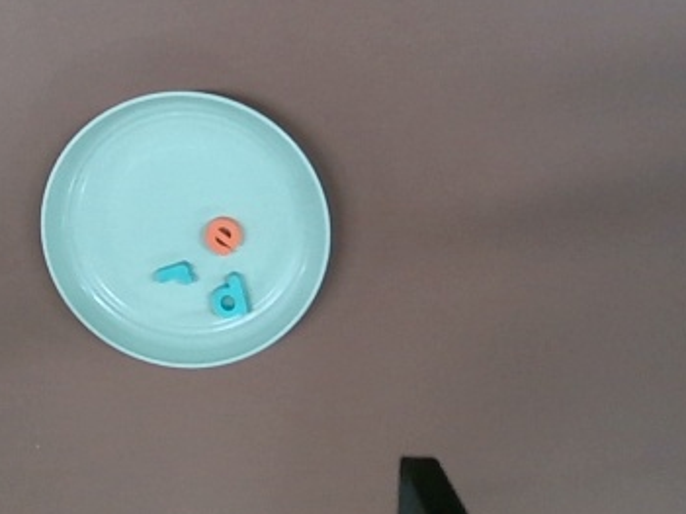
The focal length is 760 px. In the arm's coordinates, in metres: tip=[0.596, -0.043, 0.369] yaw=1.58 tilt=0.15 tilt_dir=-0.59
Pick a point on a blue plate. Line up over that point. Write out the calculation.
Blue plate: at (174, 161)
Spot straight below the gripper: (257, 158)
Gap right in the image ≈ -0.057 m
Gap up in the image ≈ -0.002 m
Image right, in the arm's axes = (cos(yaw), sin(yaw)) = (cos(1.58), sin(1.58)) = (-0.009, 1.000)
Image up, in the arm's axes = (-sin(yaw), cos(yaw)) = (-1.000, -0.009)
Move = gap right × image right + gap up × image up = -0.057 × (-0.009, 1.000) + (-0.002) × (-1.000, -0.009) = (0.003, -0.057) m
New position = tip + move = (0.596, -0.043) + (0.003, -0.057) = (0.599, -0.100) m
Length of the move = √(0.003² + (-0.057)²) = 0.057 m
Lined up before moving (within 0.02 m)? 0.057 ≥ 0.02, so no
